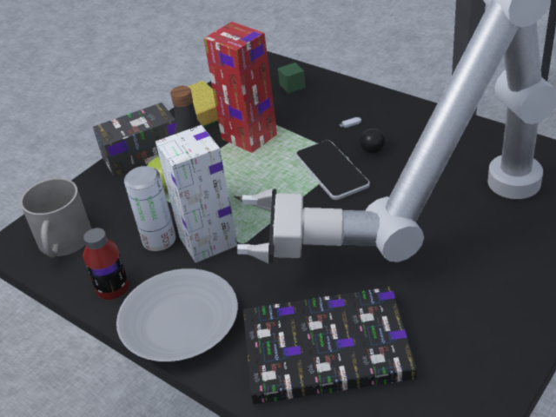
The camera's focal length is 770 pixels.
the plate @ (176, 314) depth estimate: 109 centimeters.
closer one (the phone @ (332, 169), pixel (515, 32)): Pixel (515, 32).
Distance (the plate @ (176, 314), the phone @ (332, 169)): 38 centimeters.
the book @ (326, 345)-pixel (537, 188) closer to camera: The book @ (326, 345).
depth to the can @ (150, 208): 114 centimeters.
pixel (112, 115) camera depth: 290 centimeters.
range to pixel (218, 271): 116 centimeters.
viewer distance to pixel (432, 276): 111 centimeters.
